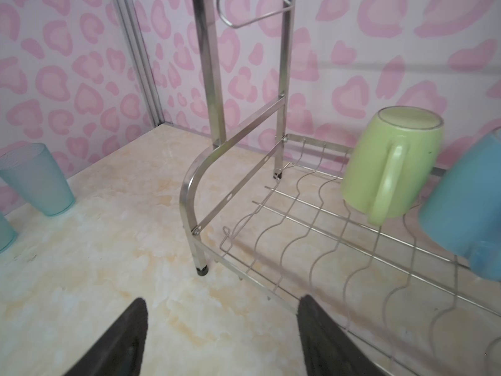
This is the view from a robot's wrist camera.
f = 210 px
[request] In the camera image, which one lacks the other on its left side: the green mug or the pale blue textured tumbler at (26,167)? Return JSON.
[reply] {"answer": "the pale blue textured tumbler"}
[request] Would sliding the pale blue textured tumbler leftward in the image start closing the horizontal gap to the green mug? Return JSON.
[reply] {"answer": "no"}
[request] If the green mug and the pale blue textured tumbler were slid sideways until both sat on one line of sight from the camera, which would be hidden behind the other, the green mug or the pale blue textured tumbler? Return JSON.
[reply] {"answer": "the pale blue textured tumbler"}
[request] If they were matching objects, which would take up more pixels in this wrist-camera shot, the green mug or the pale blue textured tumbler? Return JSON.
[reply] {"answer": "the green mug"}
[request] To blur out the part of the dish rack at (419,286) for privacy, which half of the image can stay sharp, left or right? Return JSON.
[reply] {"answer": "left"}
